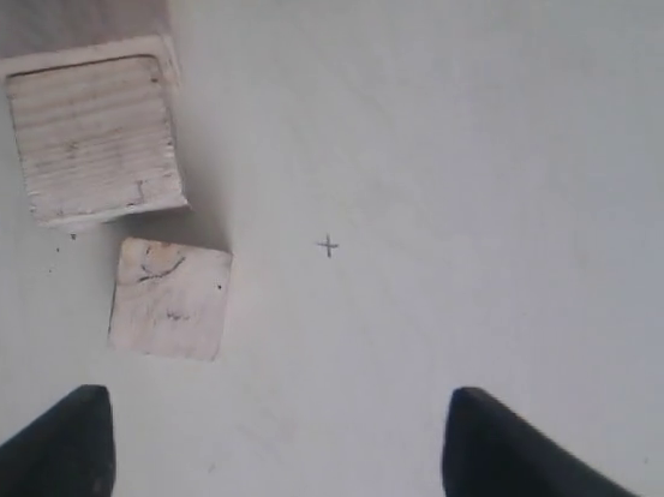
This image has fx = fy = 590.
### In a top-bottom mirrored copy of this photo, which side shows the smallest cube seen at (x=172, y=288), left or right?
A: left
B: right
A

### Which way should the smallest cube seen at (x=172, y=288) slide to get closer to the centre of the photo, left or right?
A: left
B: right
B

### Would a gripper starting at the left edge of the image have less or more risk of hitting the small cube seen at (x=94, y=132) than one at the right edge?
A: more
B: less
A

### After a quarter turn clockwise of the image, which of the small cube seen at (x=94, y=132) or the smallest cube seen at (x=172, y=288) lies closer to the right edge?
A: the small cube
B: the smallest cube
A

